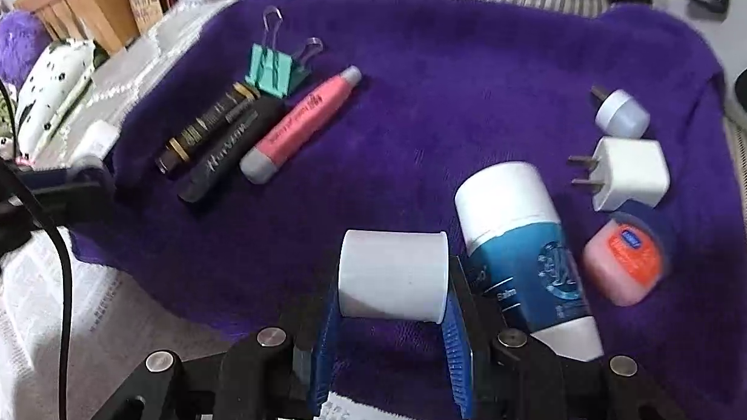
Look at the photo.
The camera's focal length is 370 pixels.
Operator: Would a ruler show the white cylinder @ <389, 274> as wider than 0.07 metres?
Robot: No
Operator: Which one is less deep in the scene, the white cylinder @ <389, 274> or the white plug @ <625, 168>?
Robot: white cylinder
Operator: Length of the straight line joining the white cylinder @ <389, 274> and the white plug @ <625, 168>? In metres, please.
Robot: 0.106
